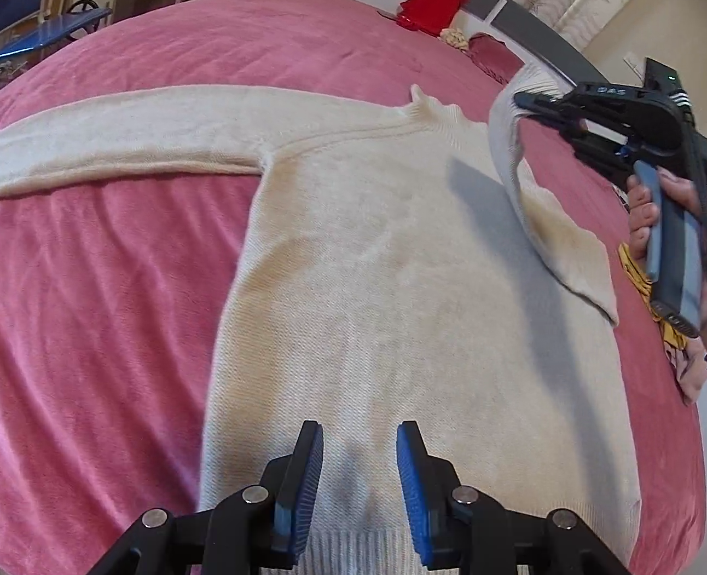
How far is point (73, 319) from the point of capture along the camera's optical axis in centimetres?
14.1

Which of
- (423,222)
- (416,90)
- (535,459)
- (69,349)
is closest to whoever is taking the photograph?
(69,349)

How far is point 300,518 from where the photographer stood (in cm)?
6.7

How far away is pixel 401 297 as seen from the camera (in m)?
0.229

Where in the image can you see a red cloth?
(439, 2)

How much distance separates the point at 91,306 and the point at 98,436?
73 mm

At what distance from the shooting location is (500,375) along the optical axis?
0.747ft

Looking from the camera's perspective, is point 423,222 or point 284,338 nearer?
point 284,338

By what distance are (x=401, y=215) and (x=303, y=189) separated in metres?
0.084

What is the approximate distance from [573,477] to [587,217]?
55.5cm

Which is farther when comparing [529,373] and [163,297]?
[529,373]

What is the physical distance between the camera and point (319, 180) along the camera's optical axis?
0.264 metres

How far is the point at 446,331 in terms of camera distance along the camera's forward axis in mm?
228

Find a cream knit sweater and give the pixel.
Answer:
(393, 287)

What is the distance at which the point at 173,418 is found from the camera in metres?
0.142

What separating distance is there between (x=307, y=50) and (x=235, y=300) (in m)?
0.481

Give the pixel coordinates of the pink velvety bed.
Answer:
(64,314)

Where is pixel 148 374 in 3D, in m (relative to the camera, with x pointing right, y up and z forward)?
(-0.107, -0.041, 0.147)

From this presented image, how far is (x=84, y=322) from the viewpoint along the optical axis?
144mm

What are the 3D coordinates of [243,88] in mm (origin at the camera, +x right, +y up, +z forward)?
(-118, 222, 309)

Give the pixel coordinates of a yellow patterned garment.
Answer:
(667, 335)

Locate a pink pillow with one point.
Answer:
(492, 53)
